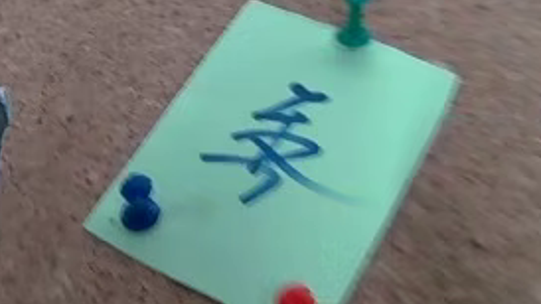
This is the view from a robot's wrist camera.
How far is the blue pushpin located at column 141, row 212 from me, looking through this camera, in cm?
15.5 cm

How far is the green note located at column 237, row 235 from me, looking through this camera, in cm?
15.3 cm

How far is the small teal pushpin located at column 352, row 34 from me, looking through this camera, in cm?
18.0 cm

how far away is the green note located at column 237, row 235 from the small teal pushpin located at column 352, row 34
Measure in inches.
2.2 in

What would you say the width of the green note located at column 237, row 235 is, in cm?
5.3 cm

